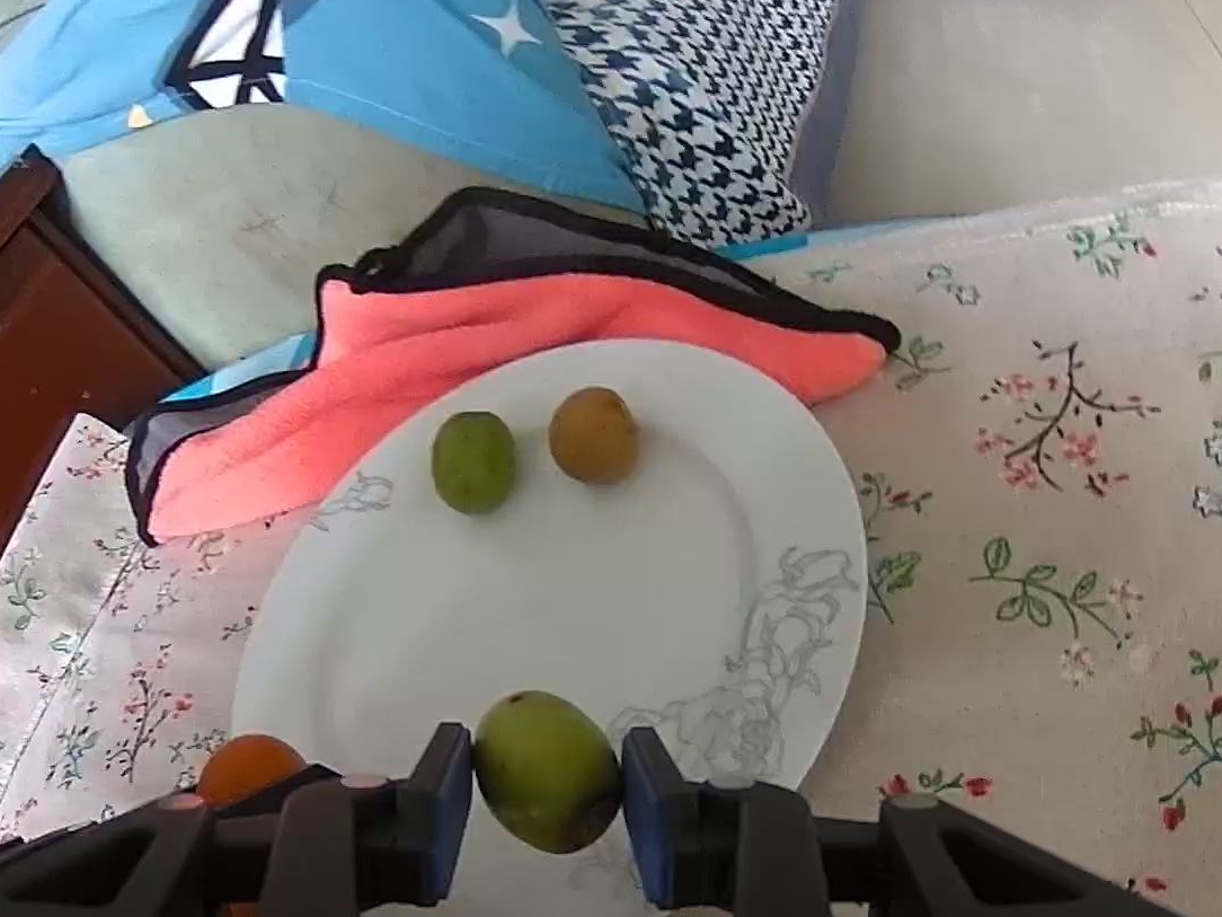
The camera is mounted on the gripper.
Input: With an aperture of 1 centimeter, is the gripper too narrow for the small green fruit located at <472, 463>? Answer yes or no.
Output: Yes
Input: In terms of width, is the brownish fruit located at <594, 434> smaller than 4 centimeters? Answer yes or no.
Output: Yes
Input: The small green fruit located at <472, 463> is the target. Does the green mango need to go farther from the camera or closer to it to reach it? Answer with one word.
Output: Farther
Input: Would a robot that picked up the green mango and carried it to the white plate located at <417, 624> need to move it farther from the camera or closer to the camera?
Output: Farther
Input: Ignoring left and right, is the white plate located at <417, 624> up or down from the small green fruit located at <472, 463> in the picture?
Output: Down
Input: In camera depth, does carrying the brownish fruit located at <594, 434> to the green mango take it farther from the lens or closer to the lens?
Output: Closer
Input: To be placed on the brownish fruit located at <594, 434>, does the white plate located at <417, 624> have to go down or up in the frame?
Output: Up
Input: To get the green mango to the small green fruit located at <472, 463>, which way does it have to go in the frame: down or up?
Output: Up
